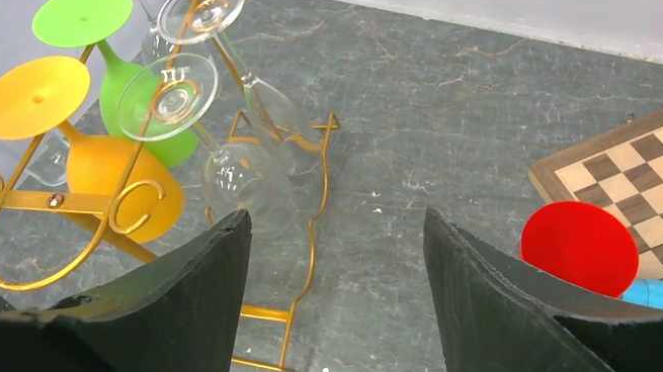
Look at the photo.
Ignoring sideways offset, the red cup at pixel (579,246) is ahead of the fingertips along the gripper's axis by 10 centimeters.
